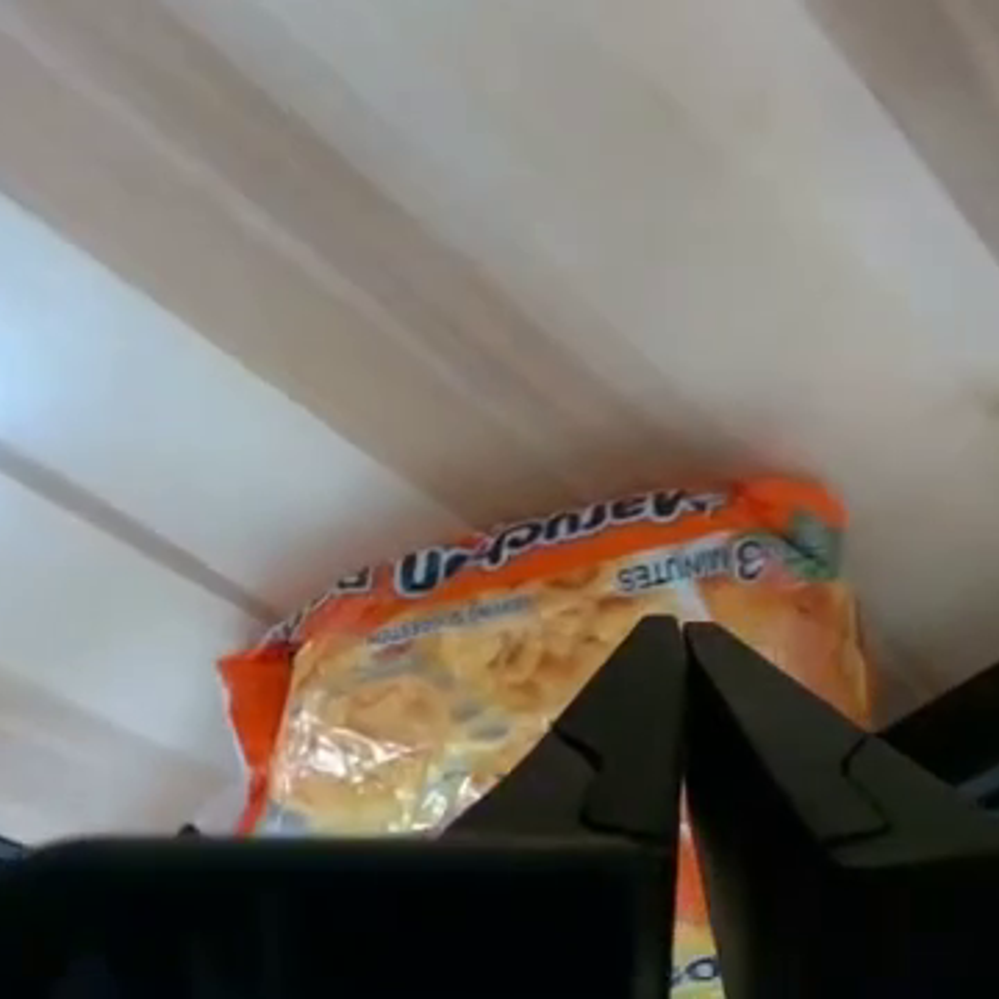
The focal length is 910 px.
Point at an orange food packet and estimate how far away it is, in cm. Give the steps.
Position in the image: (406, 689)
Opposite edges: (236, 736), (842, 583)
Size in the image = sqrt((842 - 236)**2 + (736 - 583)**2) = 625 px
True size ~ 10.2 cm
Depth = focal length * true size / size in the image = 910 * 10.2 / 625 = 14.9 cm
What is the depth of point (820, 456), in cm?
14.9
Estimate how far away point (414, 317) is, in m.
0.13
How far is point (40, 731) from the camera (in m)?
0.18
